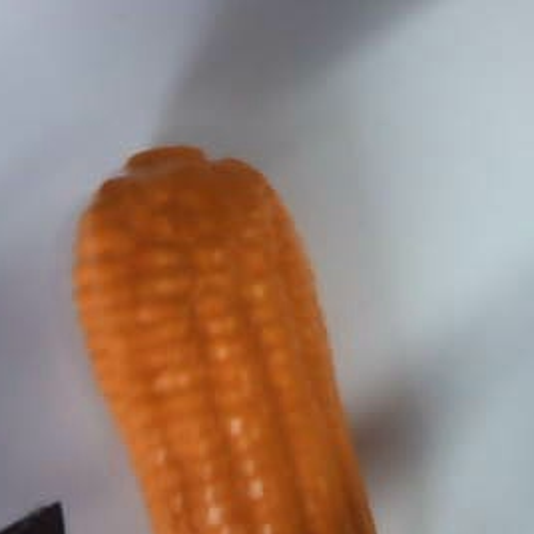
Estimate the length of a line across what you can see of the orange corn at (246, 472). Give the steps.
True span ≈ 4.2 cm
Opposite edges: (146, 498), (351, 447)
Span in the image = √((351 − 146)² + (498 − 447)²) = 211 px
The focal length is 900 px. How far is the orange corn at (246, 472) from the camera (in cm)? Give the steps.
Distance from the camera = focal length × true span / span in the image = 900 × 4.2 / 211 = 17.9 cm
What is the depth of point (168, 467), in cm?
16.9
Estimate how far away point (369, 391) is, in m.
0.221
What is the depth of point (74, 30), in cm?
21.5
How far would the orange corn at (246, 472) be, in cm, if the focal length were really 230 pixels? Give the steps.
Distance from the camera = focal length × true span / span in the image = 230 × 4.2 / 211 = 4.6 cm
